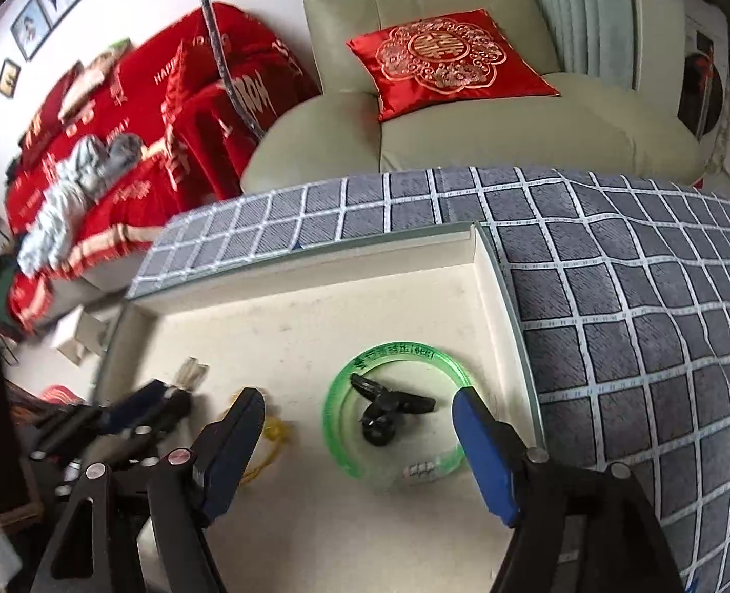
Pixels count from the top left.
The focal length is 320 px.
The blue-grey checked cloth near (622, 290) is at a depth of 0.153 m.
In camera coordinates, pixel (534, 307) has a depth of 0.167 m.
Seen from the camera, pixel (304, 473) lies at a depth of 0.142 m.
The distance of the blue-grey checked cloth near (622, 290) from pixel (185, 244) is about 0.393 m.
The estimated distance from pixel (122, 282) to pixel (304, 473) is 1.315 m.
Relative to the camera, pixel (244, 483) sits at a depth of 0.143 m.
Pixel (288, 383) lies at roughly 0.175 m from the camera.
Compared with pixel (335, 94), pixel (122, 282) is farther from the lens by 0.328 m.
